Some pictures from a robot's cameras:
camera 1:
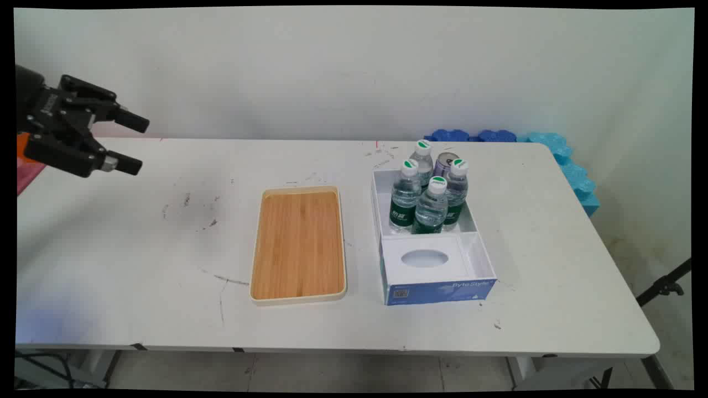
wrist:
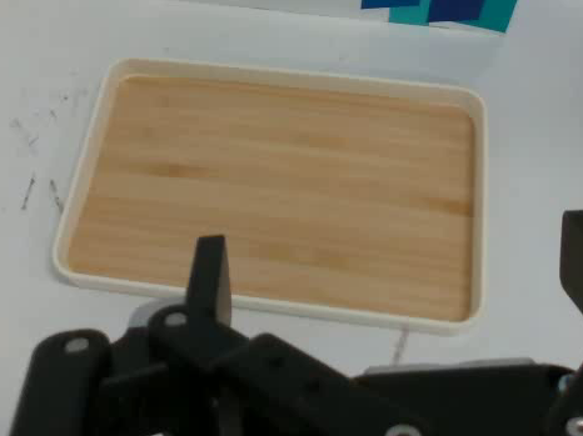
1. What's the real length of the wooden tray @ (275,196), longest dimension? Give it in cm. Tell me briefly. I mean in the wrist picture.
The maximum extent of the wooden tray @ (275,196) is roughly 29.9 cm.
